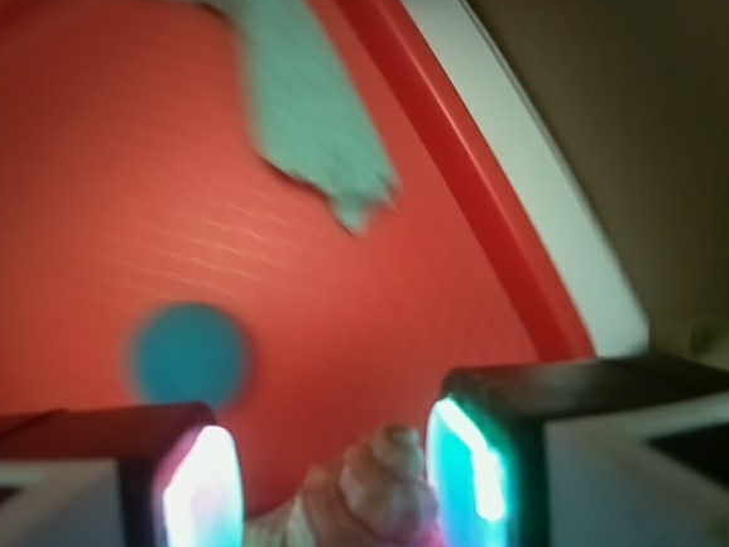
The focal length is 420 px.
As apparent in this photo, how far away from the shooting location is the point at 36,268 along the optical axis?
0.150 meters

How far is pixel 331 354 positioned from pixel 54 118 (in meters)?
0.149

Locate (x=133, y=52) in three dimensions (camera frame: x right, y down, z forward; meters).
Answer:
(-0.095, -0.092, 0.162)

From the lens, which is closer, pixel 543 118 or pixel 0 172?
pixel 0 172

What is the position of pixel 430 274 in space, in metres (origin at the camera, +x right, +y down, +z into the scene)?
(0.028, 0.001, 0.179)

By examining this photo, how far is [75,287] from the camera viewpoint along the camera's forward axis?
15.3cm

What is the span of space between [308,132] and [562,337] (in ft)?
0.444

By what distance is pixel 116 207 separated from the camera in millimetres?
157

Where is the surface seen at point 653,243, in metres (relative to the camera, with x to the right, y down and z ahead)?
(0.126, -0.013, 0.182)

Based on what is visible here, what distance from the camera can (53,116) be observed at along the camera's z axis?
15.5 cm

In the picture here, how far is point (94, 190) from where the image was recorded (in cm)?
15.6

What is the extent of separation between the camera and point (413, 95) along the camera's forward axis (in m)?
0.175

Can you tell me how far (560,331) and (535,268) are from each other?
0.030 m

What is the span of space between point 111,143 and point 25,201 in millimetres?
42

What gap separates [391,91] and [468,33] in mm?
49

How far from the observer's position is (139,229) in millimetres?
158

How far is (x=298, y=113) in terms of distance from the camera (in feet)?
0.529

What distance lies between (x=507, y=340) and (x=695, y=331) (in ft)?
0.291

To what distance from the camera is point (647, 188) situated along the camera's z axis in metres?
0.171
